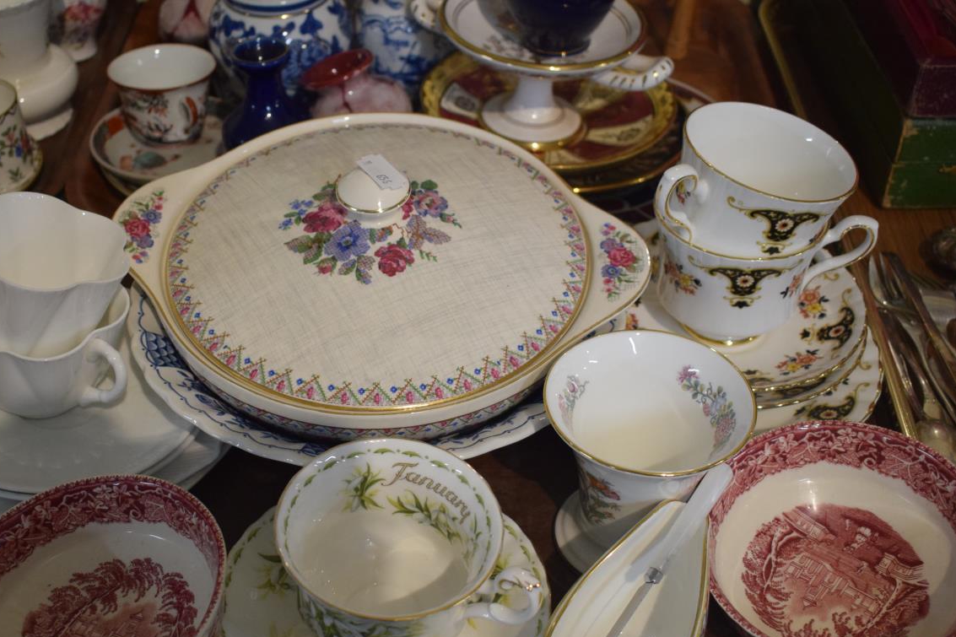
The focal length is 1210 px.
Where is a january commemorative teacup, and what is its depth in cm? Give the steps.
Pixel: (396, 552)
Edge pixels: (282, 493), (530, 618)
Size in the image = sqrt((530 - 282)^2 + (618 - 493)^2) = 278 px
Actual size ≈ 11.6 cm
Depth = focal length * actual size / size in the image = 1210 * 11.6 / 278 = 50.5 cm
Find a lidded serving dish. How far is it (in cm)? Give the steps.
Pixel: (381, 275)
Edge pixels: (138, 278), (647, 267)
Size in the image = sqrt((647 - 138)^2 + (278 - 267)^2) = 509 px
Actual size ≈ 23.0 cm
Depth = focal length * actual size / size in the image = 1210 * 23.0 / 509 = 54.7 cm
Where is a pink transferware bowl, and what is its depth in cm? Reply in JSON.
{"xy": [83, 610], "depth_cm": 51.6}
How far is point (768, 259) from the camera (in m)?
0.556
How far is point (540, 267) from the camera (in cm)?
55.4
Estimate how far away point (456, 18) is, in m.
0.714
